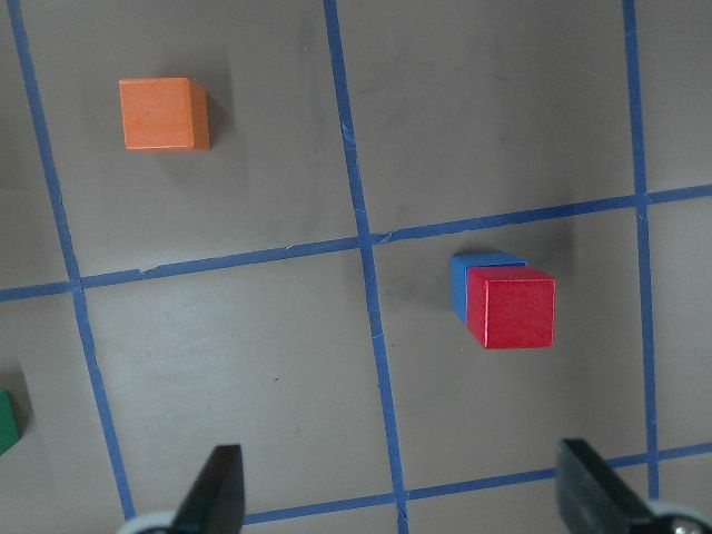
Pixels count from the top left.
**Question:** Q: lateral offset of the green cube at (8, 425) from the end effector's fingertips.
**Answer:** Left: 0.31 meters.

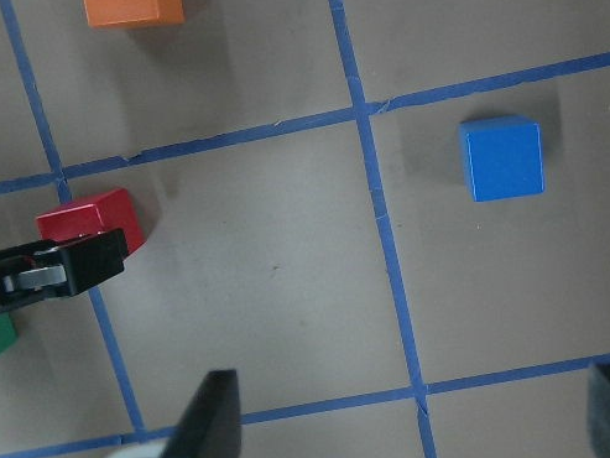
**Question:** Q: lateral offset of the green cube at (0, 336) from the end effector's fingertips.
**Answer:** Left: 0.31 meters.

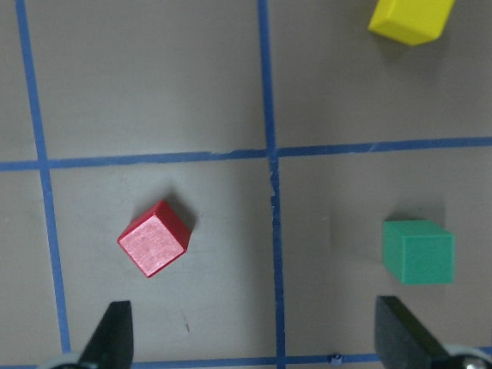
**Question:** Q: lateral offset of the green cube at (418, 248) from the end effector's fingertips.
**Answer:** Right: 0.17 meters.

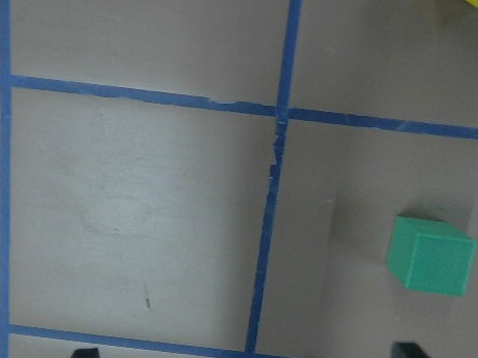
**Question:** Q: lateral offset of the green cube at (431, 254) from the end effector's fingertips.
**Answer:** Right: 0.17 meters.

